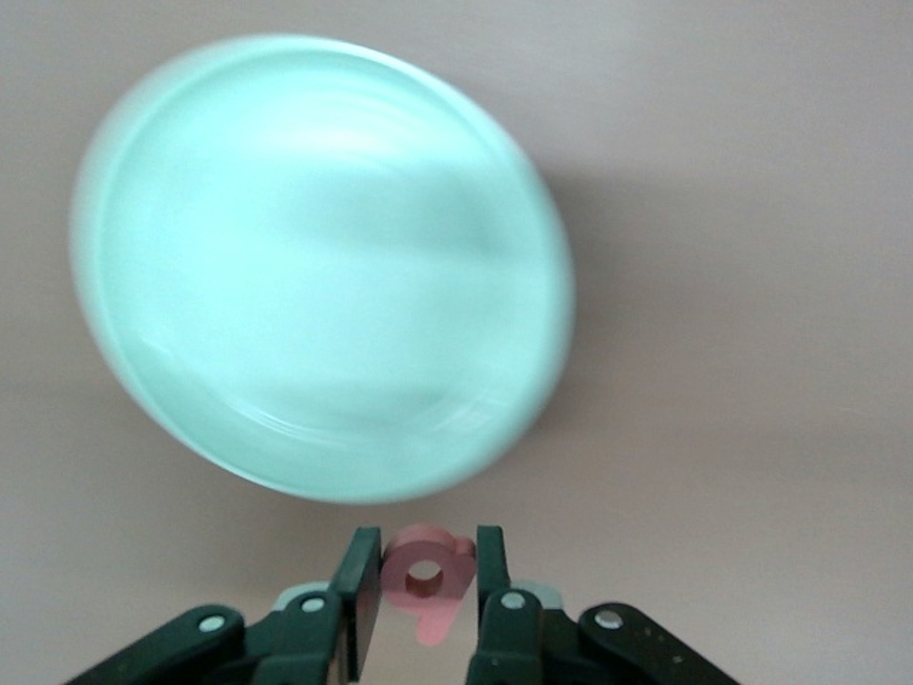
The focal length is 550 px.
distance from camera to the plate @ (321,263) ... 24 centimeters
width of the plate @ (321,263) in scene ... 22 centimeters
